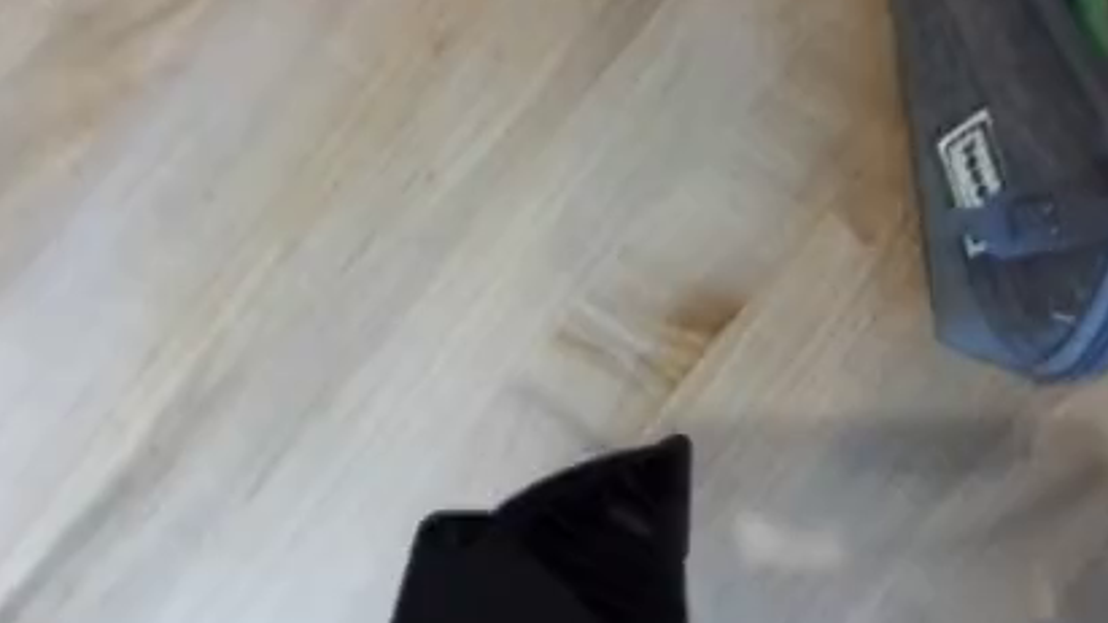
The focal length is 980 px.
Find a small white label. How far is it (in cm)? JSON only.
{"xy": [963, 146], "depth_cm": 28.5}
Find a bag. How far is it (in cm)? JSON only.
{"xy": [1076, 198], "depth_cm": 25.2}
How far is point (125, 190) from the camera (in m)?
0.365
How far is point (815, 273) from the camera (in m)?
0.331
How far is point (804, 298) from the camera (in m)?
0.330
